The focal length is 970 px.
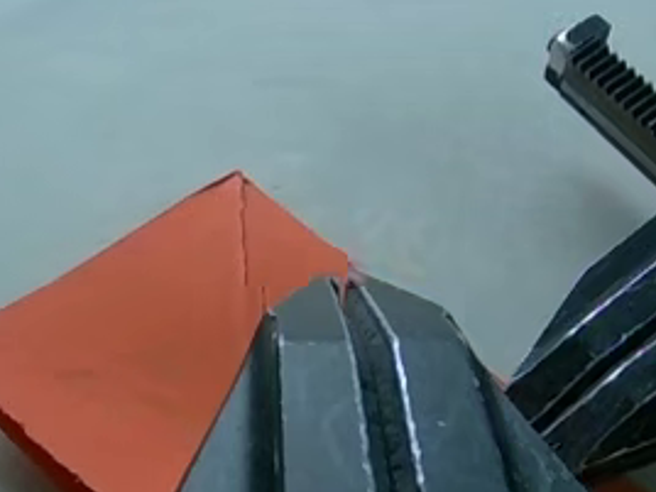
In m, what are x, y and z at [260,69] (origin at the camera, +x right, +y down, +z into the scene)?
(-0.015, -0.038, 0.208)

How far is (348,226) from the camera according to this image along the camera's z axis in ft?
0.582

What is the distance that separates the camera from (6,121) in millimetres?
180

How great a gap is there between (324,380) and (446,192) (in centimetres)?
12.2

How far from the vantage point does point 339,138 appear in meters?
0.196

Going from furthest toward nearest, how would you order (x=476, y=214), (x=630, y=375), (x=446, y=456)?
(x=476, y=214) > (x=630, y=375) > (x=446, y=456)

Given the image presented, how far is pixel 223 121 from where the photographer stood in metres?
0.193

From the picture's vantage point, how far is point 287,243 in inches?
6.34

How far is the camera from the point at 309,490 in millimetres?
64

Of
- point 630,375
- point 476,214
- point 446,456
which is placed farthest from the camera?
point 476,214

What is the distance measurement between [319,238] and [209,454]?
97 millimetres

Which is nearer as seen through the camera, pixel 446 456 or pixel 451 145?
pixel 446 456

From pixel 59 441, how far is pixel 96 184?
0.186 ft

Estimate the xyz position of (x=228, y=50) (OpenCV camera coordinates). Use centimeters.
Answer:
(-2.2, -4.3, 21.1)

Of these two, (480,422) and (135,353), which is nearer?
(480,422)

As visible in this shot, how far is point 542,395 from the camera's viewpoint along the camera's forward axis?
14.0cm

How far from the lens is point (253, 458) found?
0.223ft

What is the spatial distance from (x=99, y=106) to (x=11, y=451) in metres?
0.078

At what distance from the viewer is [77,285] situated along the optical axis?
0.145 m

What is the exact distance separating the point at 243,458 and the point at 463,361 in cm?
1.9

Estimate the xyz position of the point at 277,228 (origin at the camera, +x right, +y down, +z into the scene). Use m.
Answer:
(-0.009, -0.003, 0.164)

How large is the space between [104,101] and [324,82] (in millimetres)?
48
